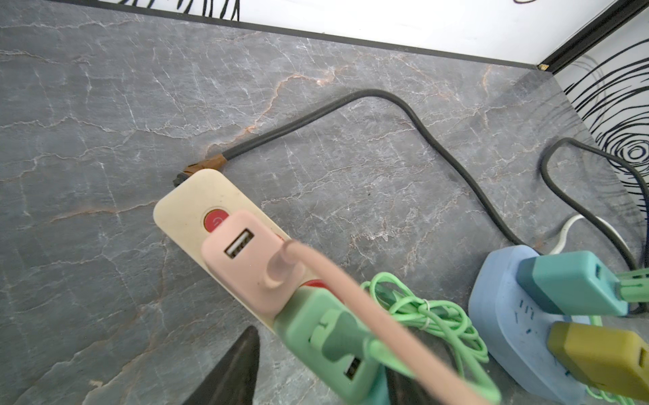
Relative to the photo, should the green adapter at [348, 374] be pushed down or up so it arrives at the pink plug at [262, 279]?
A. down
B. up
B
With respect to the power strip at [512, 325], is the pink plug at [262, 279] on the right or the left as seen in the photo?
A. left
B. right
A
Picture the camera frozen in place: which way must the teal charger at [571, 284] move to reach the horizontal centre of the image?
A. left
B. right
A
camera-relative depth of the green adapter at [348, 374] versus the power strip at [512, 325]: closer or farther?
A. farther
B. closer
B
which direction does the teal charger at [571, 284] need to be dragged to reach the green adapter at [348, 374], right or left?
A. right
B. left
B
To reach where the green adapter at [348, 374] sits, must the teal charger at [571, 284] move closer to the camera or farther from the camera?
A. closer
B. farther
A
